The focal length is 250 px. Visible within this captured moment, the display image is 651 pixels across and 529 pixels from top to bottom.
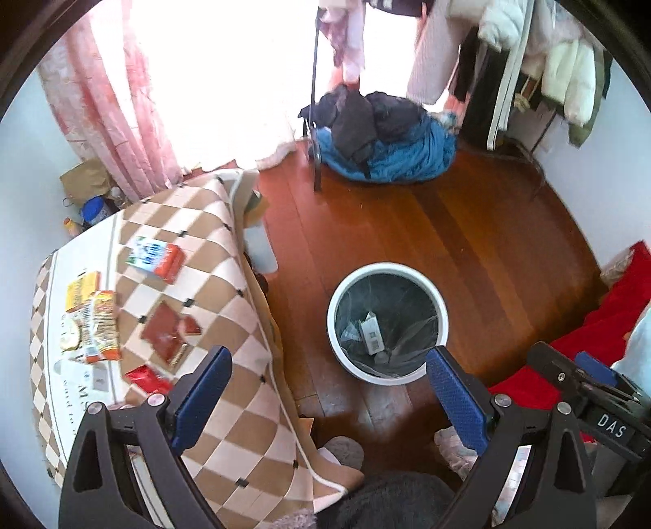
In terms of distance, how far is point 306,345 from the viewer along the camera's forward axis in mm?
680

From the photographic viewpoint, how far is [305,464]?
0.828 feet

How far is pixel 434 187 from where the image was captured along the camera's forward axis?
0.971 metres

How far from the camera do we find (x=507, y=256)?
83.9 cm

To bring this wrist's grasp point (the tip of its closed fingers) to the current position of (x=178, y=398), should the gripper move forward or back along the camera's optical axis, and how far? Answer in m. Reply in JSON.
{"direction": "back", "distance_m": 0.064}

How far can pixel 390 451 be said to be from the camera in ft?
1.813

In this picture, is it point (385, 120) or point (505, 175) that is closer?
point (385, 120)

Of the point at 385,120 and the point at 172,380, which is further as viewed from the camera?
the point at 385,120

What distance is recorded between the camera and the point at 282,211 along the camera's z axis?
0.876m

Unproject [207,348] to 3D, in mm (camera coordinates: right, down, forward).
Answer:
(-140, 84, 259)

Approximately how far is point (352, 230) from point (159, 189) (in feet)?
2.625

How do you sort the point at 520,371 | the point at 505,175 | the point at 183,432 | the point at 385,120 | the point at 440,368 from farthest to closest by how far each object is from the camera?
the point at 505,175 > the point at 385,120 > the point at 520,371 > the point at 440,368 > the point at 183,432

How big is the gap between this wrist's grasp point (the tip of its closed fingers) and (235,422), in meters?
0.186

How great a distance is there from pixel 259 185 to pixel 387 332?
2.403ft

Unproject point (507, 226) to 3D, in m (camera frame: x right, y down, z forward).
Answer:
(0.830, -0.227, 0.909)

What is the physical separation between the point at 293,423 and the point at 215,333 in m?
0.158

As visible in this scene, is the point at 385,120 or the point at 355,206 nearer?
the point at 385,120

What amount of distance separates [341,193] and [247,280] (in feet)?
2.188

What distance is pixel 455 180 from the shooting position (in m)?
1.007

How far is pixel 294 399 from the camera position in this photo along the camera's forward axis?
615 mm

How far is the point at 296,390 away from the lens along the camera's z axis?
0.626m

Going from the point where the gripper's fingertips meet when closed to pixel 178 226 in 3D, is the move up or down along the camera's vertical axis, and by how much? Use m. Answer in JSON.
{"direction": "up", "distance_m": 0.112}

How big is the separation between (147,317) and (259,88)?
835 mm

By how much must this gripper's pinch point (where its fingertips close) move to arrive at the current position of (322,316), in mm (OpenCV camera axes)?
(-15, 81, 589)

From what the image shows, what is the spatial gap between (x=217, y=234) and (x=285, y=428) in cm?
27.5

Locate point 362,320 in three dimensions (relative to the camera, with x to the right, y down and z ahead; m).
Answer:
(0.095, 0.120, 0.661)

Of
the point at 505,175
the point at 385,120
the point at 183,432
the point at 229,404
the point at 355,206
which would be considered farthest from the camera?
the point at 505,175
